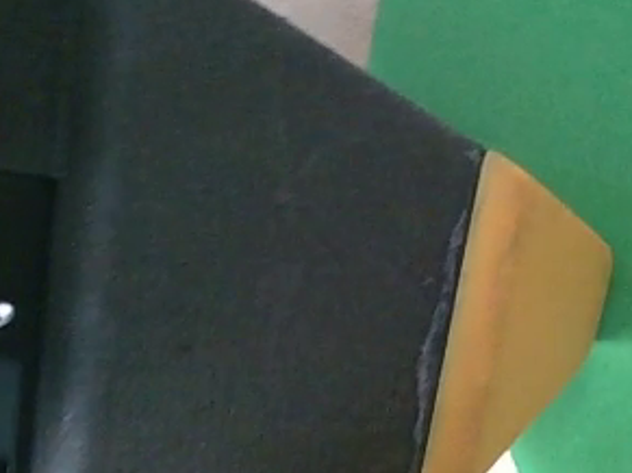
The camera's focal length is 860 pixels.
### Can you tell how far the spot at pixel [350, 437] is from the camera? A rough figure will do.
In camera coordinates, the spot at pixel [350, 437] has a depth of 3 in.

### Compute the depth of the spot at pixel [11, 137] in camera coordinates. A rough figure will do.
The z-distance from the camera to the spot at pixel [11, 137] is 3 in.

### The spot at pixel [407, 37] and the spot at pixel [11, 137]: distance? A rough figure will do.
The 3D distance between the spot at pixel [407, 37] and the spot at pixel [11, 137] comes to 3 in.

